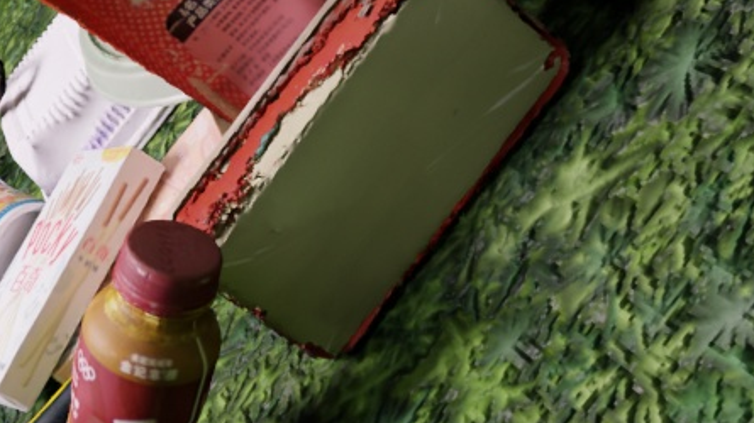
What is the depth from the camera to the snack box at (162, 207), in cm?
85.6
